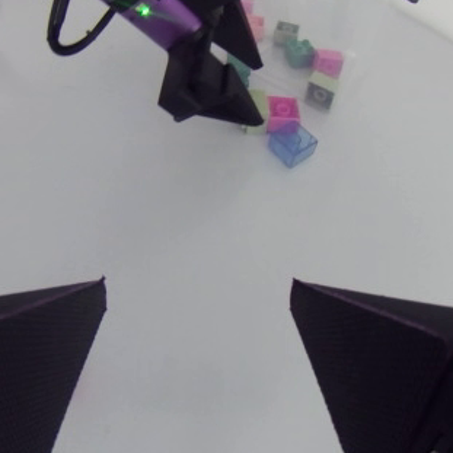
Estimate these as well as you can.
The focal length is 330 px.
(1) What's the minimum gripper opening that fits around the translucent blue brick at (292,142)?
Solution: 3.5 centimeters
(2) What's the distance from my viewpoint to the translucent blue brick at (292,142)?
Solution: 28.2 centimeters
